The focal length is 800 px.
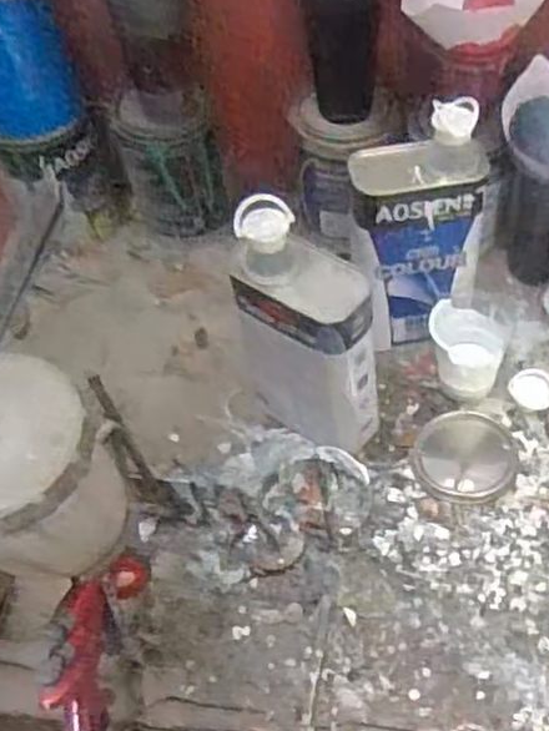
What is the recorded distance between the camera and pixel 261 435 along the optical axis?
77.6cm

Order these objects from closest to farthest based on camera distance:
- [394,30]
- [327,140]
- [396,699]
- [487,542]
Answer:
[396,699]
[487,542]
[394,30]
[327,140]

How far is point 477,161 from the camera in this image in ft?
2.27

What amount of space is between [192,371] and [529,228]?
370mm

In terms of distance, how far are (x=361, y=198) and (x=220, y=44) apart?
238 mm

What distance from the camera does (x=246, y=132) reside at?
879 millimetres

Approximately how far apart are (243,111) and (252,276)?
0.28 metres

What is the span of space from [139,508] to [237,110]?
1.362ft

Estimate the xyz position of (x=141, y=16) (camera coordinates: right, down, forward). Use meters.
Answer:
(-0.113, -0.306, 0.828)

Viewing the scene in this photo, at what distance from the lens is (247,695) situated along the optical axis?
61.5cm

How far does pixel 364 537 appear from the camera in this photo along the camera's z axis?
670 millimetres

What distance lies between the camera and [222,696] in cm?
61.7

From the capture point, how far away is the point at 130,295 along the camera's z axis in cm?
92.4

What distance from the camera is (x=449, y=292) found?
0.76m

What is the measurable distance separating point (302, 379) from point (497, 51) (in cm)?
33.0

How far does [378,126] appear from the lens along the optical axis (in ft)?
2.72

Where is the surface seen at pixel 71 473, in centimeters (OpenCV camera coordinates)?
(-10.1, 5.7, 42.0)

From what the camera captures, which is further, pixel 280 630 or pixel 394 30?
pixel 394 30

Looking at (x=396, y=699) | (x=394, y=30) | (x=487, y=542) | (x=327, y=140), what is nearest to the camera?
(x=396, y=699)

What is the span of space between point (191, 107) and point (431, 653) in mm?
579

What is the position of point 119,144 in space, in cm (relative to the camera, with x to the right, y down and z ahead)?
(-15.1, -21.5, 90.4)

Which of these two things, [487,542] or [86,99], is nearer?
[487,542]

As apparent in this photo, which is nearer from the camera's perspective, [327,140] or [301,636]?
[301,636]
